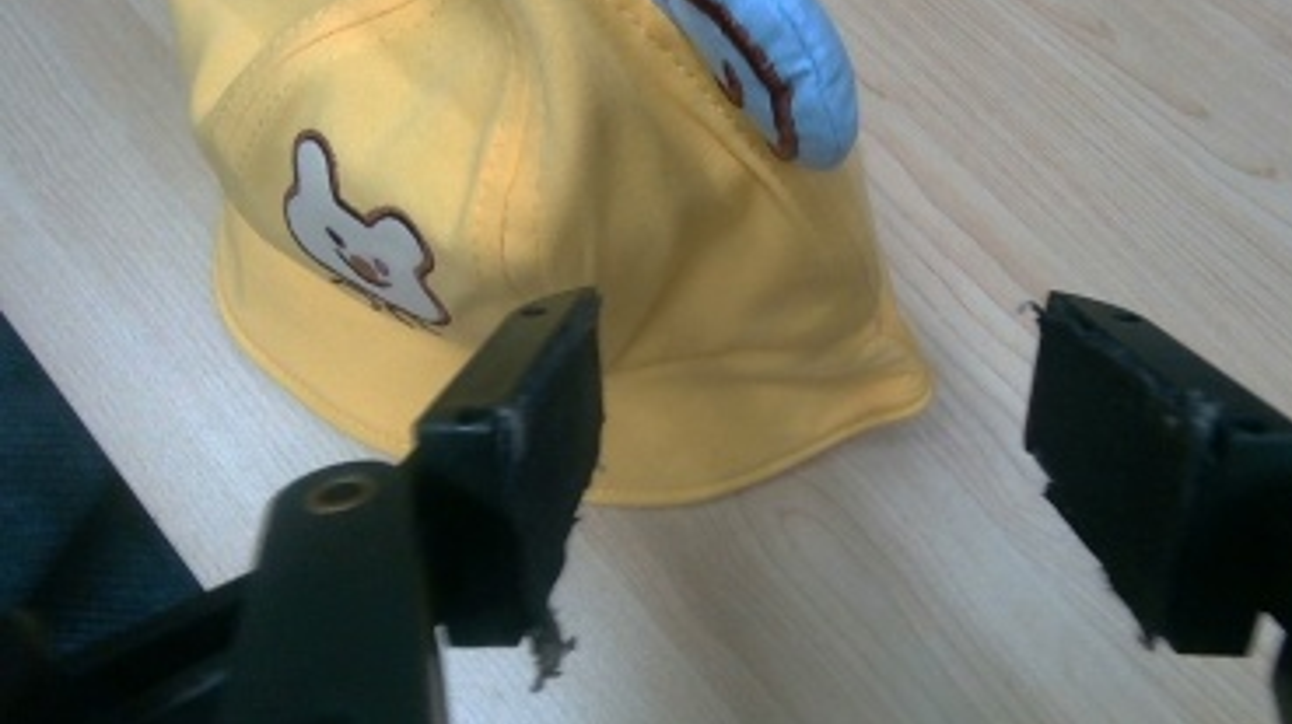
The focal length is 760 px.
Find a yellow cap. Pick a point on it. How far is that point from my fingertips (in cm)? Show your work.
Where the fingertips would meet: pixel (801, 355), depth ≈ 11.2 cm
Yellow cap: pixel (526, 190), depth ≈ 13.5 cm
Forward = object depth - fingertip depth = 13.5 - 11.2 = 2.3 cm
Right of the fingertips ≈ -4.7 cm
Down from the fingertips ≈ -2.8 cm
Distance = √(forward² + right² + down²) = √(2.3² + (-4.7)² + (-2.8)²) = 5.9 cm
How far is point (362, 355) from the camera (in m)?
0.209
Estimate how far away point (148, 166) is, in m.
0.235
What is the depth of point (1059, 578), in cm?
22.7
